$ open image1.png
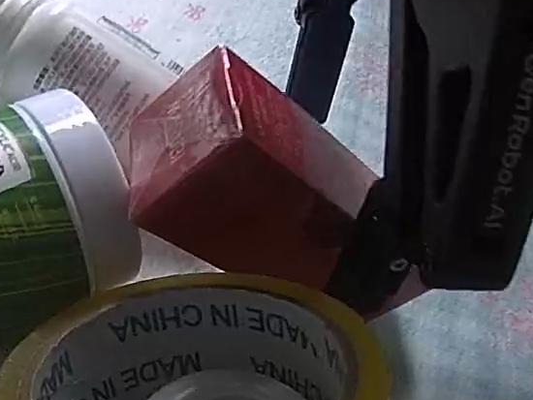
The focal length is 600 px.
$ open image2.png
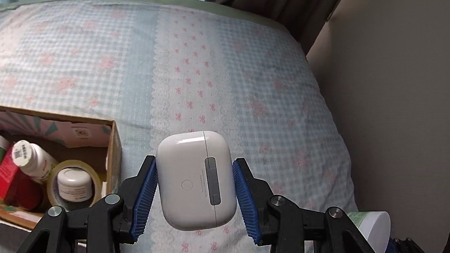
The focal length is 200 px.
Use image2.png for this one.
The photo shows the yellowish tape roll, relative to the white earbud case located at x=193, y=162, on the left.
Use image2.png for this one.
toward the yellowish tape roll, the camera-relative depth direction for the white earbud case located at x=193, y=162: farther
